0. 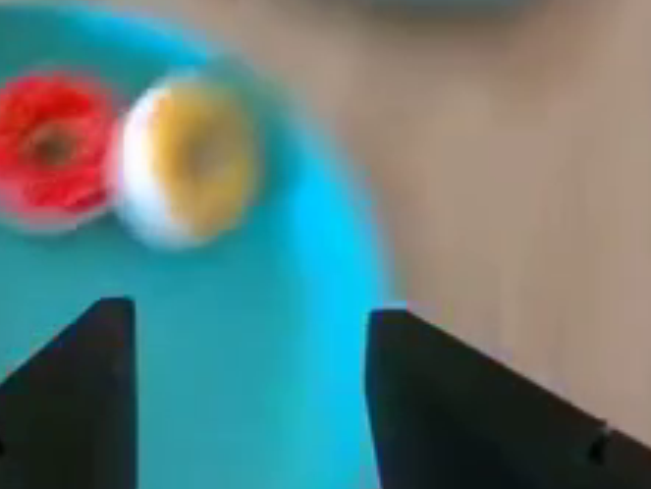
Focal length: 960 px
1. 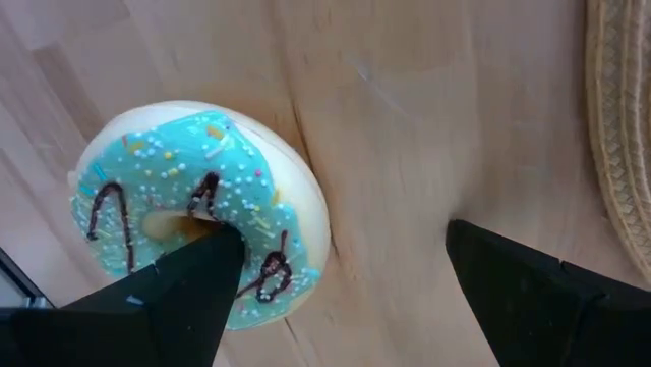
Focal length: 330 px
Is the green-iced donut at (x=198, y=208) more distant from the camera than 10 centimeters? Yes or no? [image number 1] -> no
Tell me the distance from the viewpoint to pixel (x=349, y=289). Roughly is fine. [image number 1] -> It's about 13 centimeters away.
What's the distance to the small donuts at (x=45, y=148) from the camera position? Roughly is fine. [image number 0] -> Its depth is about 29 centimeters.
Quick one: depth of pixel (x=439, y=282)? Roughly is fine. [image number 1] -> 12 centimeters or so.
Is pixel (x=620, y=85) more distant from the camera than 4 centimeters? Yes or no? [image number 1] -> yes
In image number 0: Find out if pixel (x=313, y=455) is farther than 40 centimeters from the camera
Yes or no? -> no
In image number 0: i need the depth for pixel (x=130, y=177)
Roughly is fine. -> Around 29 centimeters.
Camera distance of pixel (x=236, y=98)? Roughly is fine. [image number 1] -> It's about 10 centimeters away.
